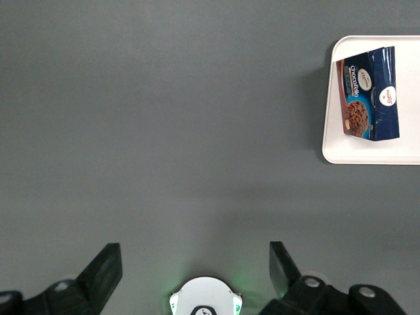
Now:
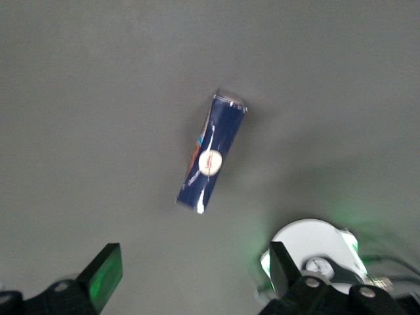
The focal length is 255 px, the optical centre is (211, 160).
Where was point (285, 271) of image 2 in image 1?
on the gripper
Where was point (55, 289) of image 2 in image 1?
on the gripper
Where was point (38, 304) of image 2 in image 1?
on the gripper
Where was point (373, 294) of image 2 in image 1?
on the gripper
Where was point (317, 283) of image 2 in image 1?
on the gripper
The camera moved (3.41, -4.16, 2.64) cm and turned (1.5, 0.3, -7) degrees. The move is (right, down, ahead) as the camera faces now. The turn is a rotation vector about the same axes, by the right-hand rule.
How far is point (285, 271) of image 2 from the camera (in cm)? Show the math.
Match in image 1: it moves with the camera, so can't triangulate
Depth by eye: about 11.5 cm
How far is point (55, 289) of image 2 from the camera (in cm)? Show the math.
Match in image 1: it moves with the camera, so can't triangulate
Depth by eye: about 10.2 cm
